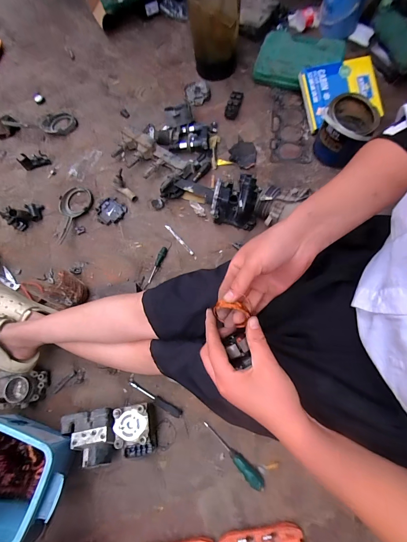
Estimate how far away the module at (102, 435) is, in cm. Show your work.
Endpoints: (61, 432), (155, 413)
Physical size ≈ 23.8 cm
Size in pixels = sqrt((155 - 61)^2 + (432 - 413)^2) = 96 px
Focal length ≈ 280 px
Depth = focal length * physical size / size in pixels = 280 * 23.8 / 96 = 69.4 cm
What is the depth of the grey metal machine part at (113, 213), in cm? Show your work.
Endpoints: (95, 210), (127, 210)
Physical size ≈ 10.5 cm
Size in pixels = 127 - 95 = 32 px
Depth = focal length * physical size / size in pixels = 280 * 10.5 / 32 = 91.9 cm
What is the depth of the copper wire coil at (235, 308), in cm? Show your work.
Endpoints: (214, 313), (250, 313)
Physical size ≈ 4.2 cm
Size in pixels = 250 - 214 = 36 px
Depth = focal length * physical size / size in pixels = 280 * 4.2 / 36 = 32.7 cm
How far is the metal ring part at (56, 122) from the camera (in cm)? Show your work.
Endpoints: (40, 127), (78, 121)
Physical size ≈ 14.1 cm
Size in pixels = sqrt((78 - 40)^2 + (127 - 121)^2) = 38 px
Depth = focal length * physical size / size in pixels = 280 * 14.1 / 38 = 103.9 cm
